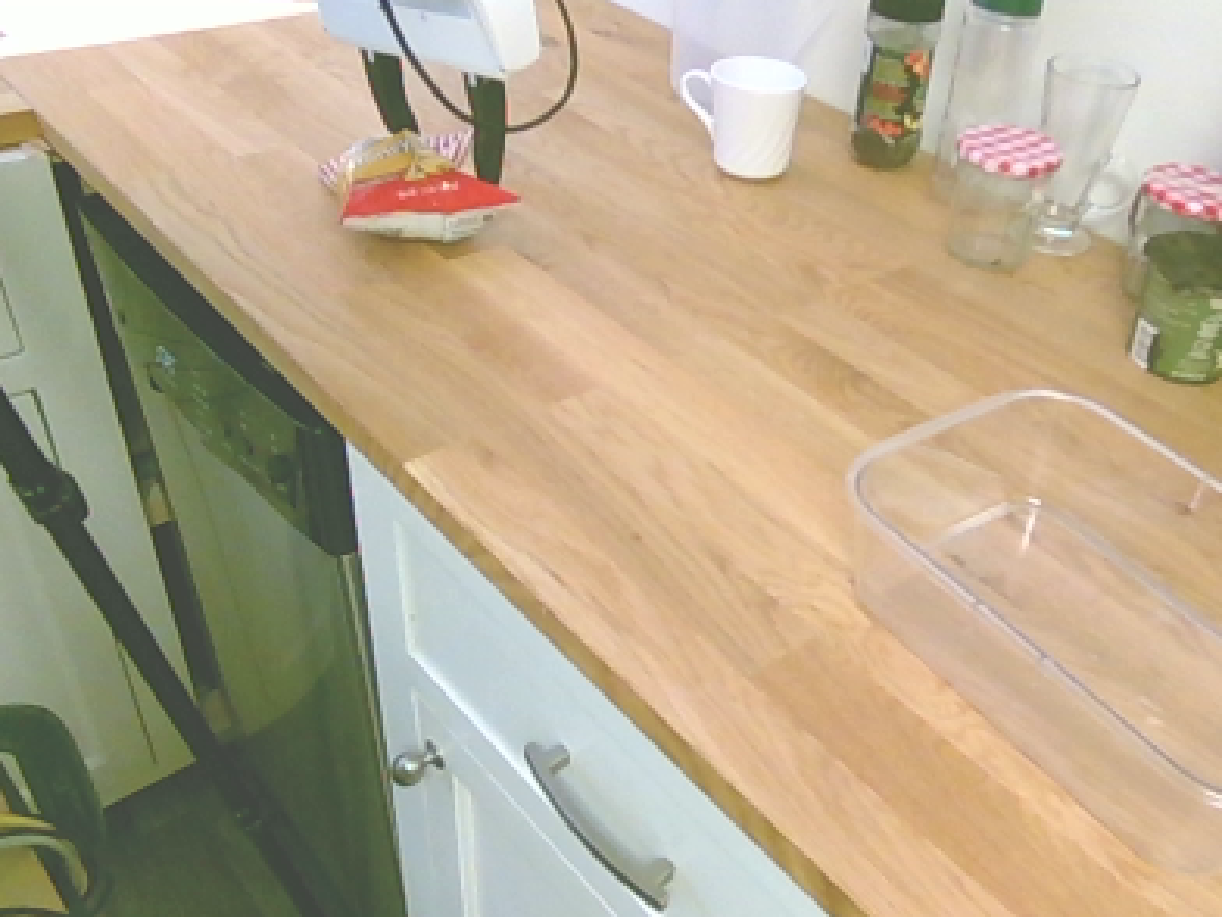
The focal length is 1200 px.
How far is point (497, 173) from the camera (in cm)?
92.8
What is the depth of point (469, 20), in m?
0.830
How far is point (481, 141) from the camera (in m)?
0.898
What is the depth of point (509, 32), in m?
0.825
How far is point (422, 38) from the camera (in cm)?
86.6
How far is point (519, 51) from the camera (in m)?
0.836
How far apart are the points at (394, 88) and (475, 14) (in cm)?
14.1
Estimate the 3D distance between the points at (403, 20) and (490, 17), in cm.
9.6
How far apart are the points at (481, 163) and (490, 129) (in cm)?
2.8
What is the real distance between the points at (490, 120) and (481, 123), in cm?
0.9
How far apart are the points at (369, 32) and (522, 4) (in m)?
0.145
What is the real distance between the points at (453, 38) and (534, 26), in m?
0.059
